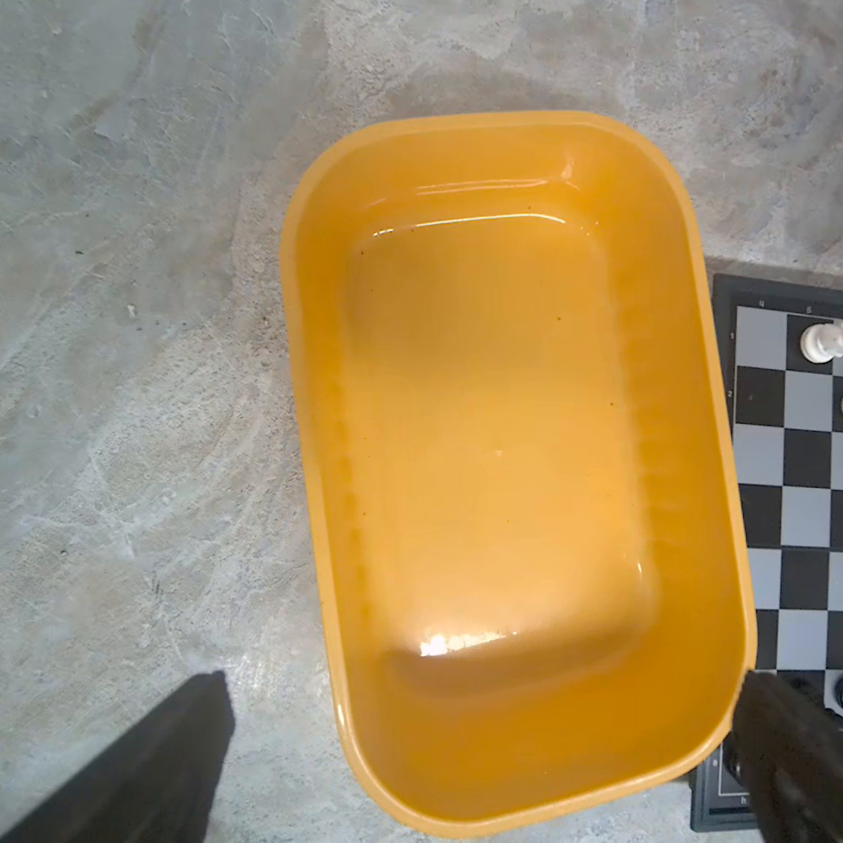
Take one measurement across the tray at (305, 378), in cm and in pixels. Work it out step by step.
Physical size ≈ 16.3 cm
Opposite edges: (308, 496), (729, 439)
Apparent size = √((729 − 308)² + (496 − 439)²) = 425 px
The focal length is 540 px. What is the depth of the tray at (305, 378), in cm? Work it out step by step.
Depth = focal length × physical size ÷ apparent size = 540 × 16.3 ÷ 425 = 20.7 cm
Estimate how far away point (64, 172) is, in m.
0.242
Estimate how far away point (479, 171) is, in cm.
23.3
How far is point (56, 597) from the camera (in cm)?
23.1
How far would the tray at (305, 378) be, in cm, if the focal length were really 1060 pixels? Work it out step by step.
Depth = focal length × physical size ÷ apparent size = 1060 × 16.3 ÷ 425 = 40.7 cm
